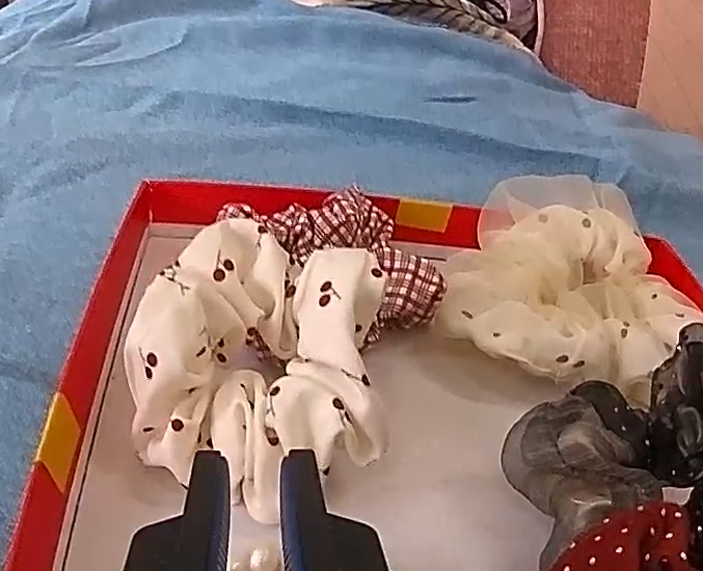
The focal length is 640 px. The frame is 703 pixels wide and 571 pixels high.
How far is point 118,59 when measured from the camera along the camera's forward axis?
46.3cm

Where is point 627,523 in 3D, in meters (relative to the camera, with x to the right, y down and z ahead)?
(0.071, 0.058, 0.142)

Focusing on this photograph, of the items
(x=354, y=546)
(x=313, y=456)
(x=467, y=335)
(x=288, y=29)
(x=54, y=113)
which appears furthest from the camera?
(x=288, y=29)

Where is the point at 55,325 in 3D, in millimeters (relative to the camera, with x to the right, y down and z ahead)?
(-116, 15, 232)

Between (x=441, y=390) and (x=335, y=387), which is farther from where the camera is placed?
(x=441, y=390)

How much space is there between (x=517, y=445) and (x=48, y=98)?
386 mm

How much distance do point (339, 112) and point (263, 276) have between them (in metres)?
0.24

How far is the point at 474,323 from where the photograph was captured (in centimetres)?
22.9

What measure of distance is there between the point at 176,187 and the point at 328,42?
0.998ft

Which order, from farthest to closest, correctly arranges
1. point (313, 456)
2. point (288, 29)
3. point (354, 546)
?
point (288, 29) → point (313, 456) → point (354, 546)

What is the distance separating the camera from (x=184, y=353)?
6.64 inches

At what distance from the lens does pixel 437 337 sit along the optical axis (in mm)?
249

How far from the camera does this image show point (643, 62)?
0.57 metres

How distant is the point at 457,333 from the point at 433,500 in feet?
0.21

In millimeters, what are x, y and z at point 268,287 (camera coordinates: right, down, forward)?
(-25, 0, 189)

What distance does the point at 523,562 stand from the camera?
0.17 metres

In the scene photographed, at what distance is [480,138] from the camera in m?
0.40

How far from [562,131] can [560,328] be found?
0.29 metres

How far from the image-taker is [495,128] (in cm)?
45.3

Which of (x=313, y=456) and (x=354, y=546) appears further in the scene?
(x=313, y=456)

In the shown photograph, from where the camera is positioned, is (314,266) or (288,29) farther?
(288,29)

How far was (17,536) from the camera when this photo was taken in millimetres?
132

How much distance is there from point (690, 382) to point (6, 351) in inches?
9.47
